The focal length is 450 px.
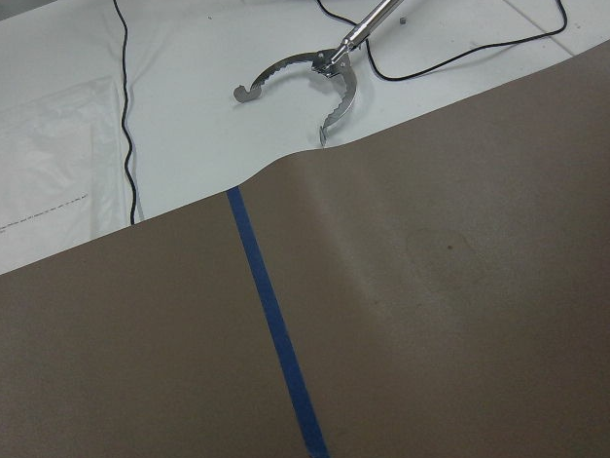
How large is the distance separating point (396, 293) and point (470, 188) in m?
0.10

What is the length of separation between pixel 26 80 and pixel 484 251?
70.8 cm

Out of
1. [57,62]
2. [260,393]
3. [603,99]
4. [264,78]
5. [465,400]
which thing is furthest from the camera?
[57,62]

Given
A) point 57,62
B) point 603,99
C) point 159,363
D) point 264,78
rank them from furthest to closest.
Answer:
point 57,62 > point 264,78 > point 603,99 > point 159,363

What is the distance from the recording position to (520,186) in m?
0.30

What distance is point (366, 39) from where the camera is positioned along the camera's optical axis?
0.60 m

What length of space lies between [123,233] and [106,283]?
0.04 m

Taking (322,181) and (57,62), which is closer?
(322,181)

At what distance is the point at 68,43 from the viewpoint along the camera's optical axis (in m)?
0.73

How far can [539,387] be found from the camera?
0.23 meters

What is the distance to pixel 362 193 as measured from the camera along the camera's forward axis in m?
0.33

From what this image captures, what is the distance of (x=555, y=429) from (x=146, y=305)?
0.25 metres

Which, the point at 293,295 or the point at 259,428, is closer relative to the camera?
the point at 259,428

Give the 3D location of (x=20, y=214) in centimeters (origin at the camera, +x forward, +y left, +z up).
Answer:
(52.4, 32.9, 1.6)

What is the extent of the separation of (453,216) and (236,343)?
163mm

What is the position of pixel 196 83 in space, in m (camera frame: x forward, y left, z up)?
(0.609, 0.146, 0.195)

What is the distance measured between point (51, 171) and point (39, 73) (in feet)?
0.75

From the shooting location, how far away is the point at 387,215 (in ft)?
1.02

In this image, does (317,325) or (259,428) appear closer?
(259,428)

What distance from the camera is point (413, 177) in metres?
0.33

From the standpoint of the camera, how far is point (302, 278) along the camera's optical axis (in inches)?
11.60

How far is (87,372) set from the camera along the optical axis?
284 mm

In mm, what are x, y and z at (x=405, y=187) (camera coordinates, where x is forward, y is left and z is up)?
(322, -71, 29)
